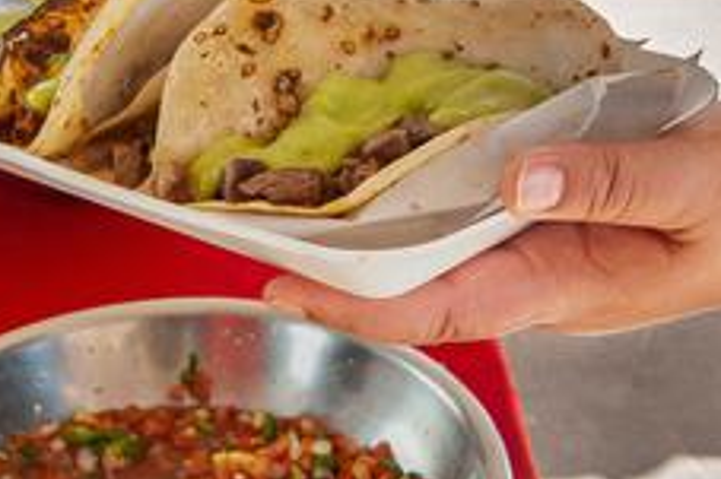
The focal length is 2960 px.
**Question:** depth of the white paper plate at (376, 233)
[mm] Roughly is fine.
**Answer:** 911 millimeters

